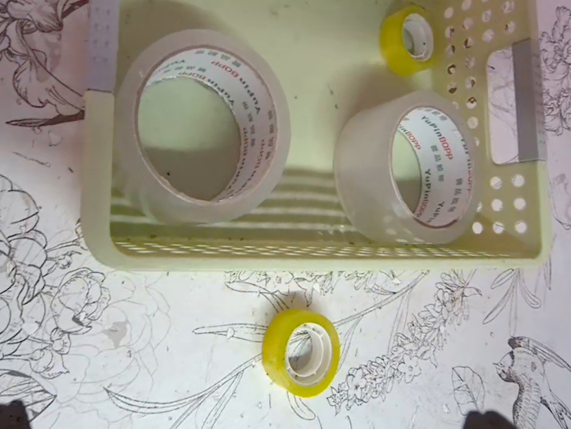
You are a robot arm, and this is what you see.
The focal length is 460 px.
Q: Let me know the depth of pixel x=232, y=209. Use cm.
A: 24.2 centimetres.
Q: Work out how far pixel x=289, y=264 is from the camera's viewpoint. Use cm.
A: 21.9 centimetres.
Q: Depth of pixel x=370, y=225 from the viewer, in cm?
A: 32.8 centimetres.
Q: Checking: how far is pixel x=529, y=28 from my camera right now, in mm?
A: 319 millimetres.
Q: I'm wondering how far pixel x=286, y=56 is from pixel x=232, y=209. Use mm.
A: 128 millimetres.
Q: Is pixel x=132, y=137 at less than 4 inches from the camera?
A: No.
